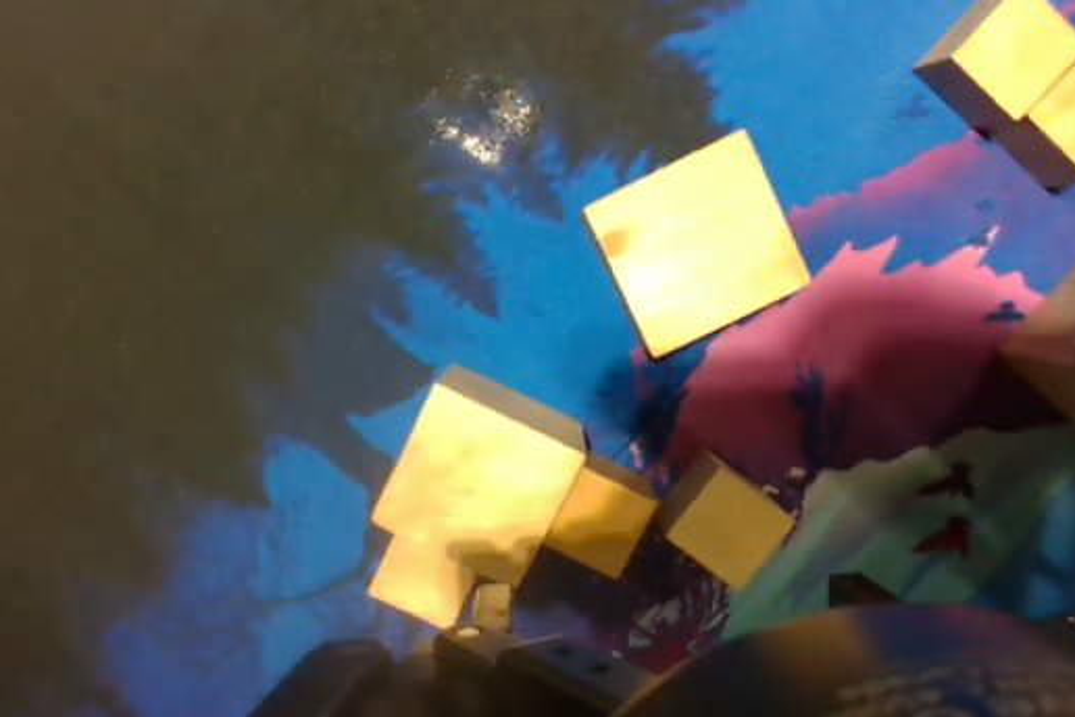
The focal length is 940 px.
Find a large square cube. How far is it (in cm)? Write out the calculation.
Pixel: (698, 242)
Edges: (614, 284), (780, 205)
Apparent span = √((780 − 614)² + (284 − 205)²) = 184 px
True span ≈ 5.2 cm
Distance = focal length × true span / apparent span = 940 × 5.2 / 184 = 26.6 cm
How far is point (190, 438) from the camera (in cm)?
33.2
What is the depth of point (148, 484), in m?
0.34
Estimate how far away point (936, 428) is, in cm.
32.5
